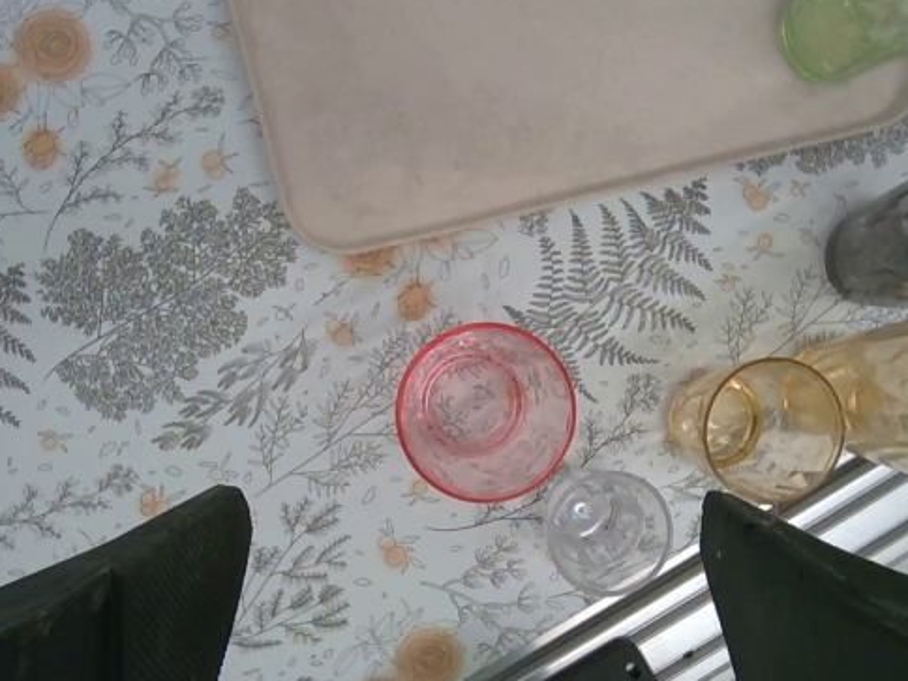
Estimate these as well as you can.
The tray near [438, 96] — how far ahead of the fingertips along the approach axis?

32.1 cm

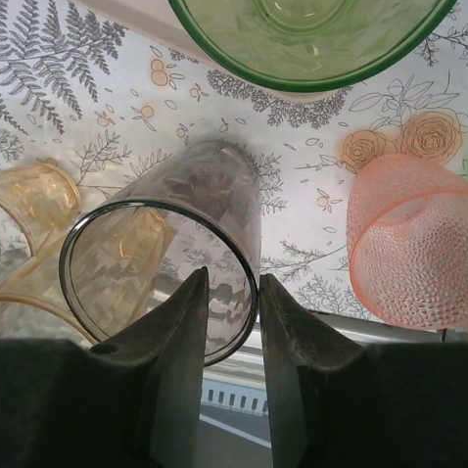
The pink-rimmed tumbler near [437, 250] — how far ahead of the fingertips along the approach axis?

6.2 cm

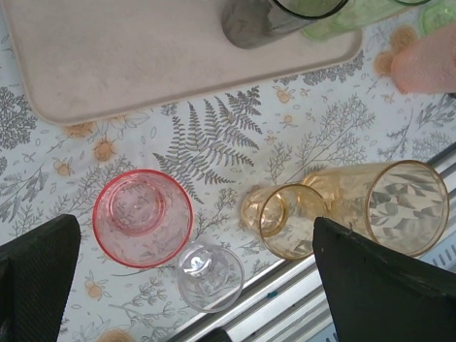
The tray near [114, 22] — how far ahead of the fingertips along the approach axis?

29.0 cm

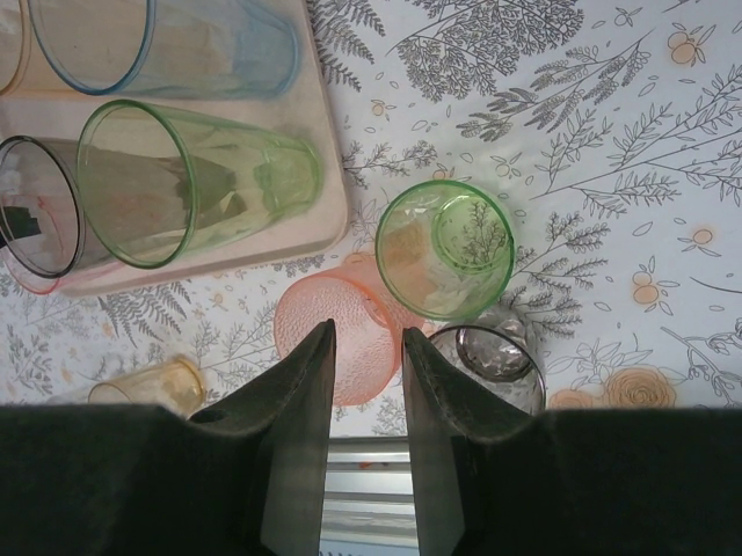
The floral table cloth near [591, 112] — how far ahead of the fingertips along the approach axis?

15.7 cm

